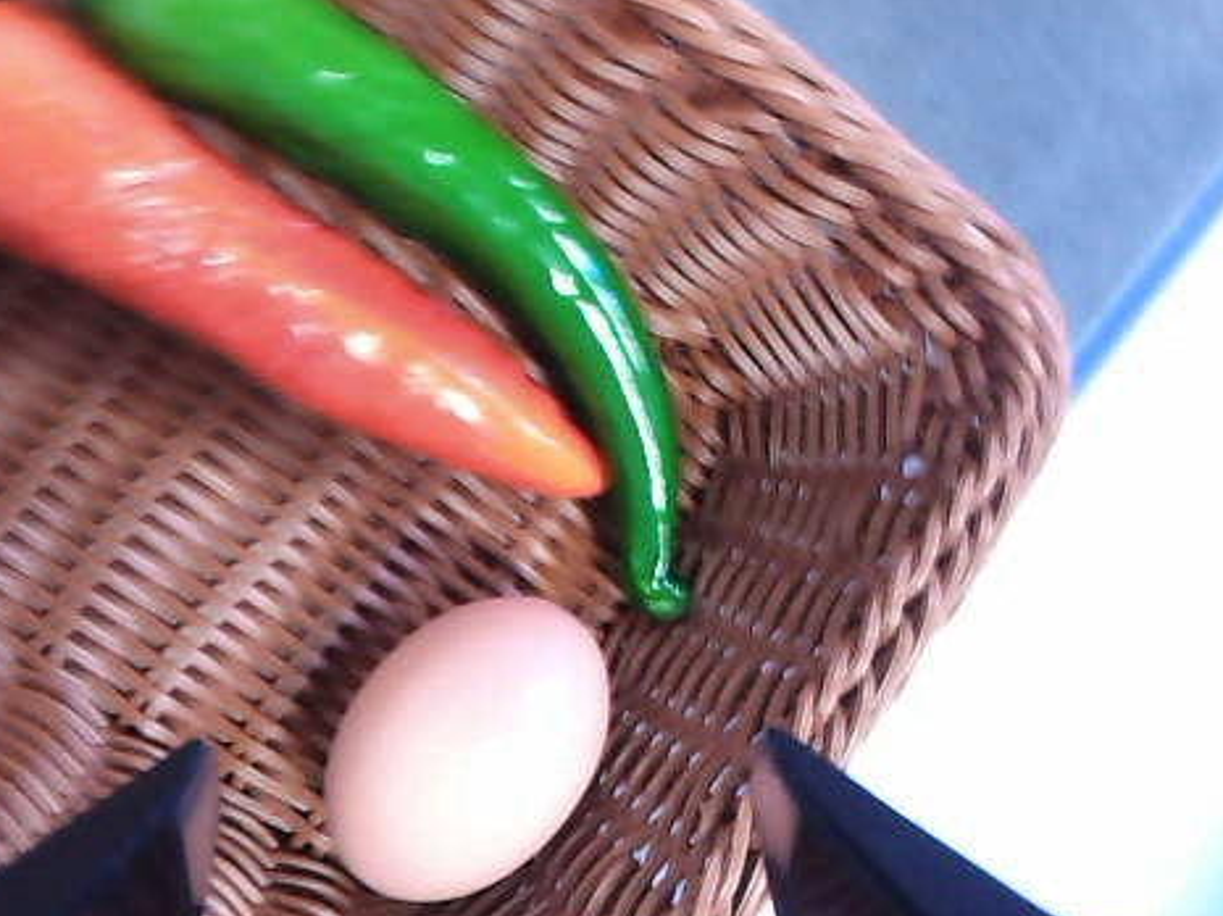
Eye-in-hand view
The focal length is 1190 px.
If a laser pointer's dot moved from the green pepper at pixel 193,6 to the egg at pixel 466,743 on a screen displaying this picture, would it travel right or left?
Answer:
right
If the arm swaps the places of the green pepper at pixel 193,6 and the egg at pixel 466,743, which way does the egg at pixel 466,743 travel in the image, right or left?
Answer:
left
